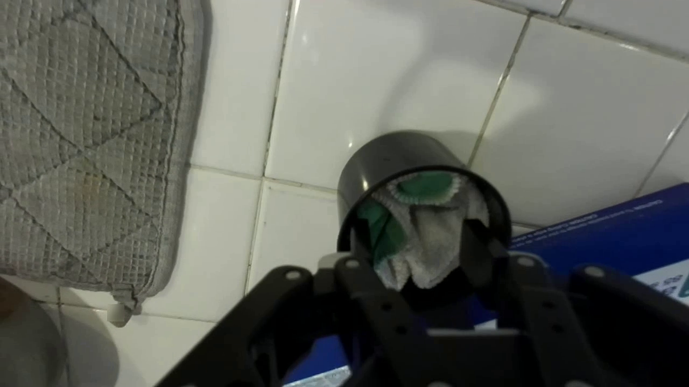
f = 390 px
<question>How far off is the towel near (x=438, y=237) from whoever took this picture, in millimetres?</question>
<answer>~202 millimeters</answer>
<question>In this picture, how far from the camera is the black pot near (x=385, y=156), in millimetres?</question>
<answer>~190 millimeters</answer>
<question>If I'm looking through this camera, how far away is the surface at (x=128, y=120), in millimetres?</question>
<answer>~199 millimeters</answer>
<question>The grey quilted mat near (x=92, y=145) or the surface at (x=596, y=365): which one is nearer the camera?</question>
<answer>the surface at (x=596, y=365)</answer>
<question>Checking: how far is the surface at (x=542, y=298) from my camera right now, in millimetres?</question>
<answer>~99 millimeters</answer>
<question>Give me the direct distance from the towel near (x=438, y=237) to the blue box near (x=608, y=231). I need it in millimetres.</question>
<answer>~114 millimeters</answer>
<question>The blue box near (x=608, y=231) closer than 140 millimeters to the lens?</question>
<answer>no</answer>
